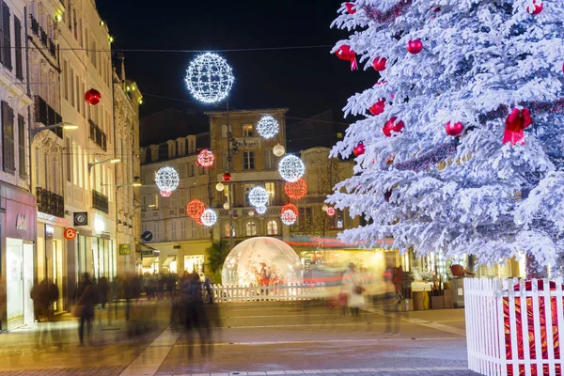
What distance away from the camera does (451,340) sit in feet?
63.1

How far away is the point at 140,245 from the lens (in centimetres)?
6581

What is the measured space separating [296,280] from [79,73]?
1358cm

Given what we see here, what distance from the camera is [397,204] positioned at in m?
13.9

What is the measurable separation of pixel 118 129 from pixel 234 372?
1681 inches

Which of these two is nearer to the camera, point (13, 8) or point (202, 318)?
point (202, 318)

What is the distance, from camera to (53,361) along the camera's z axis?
682 inches

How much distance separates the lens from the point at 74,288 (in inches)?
1225

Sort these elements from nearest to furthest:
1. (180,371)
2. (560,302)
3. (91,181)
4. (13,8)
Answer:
(560,302)
(180,371)
(13,8)
(91,181)

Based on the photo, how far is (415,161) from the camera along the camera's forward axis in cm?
1338

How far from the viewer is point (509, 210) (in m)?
13.3

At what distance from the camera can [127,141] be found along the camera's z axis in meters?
61.1

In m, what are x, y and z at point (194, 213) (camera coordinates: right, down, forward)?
(-4.50, 1.32, 48.72)

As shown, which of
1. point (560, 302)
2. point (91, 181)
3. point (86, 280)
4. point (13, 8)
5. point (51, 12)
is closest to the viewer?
point (560, 302)

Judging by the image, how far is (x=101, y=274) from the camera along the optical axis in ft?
148

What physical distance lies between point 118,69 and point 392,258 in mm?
29007

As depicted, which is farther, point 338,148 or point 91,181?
point 91,181

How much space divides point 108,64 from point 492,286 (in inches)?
1634

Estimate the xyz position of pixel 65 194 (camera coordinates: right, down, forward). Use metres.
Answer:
(-8.27, 0.23, 36.31)

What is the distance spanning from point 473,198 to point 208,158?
29017 mm

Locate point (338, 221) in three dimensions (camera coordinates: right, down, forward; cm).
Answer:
(467, 274, 7812)

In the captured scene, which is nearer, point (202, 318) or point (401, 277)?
point (202, 318)

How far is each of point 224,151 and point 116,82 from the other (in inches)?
1005
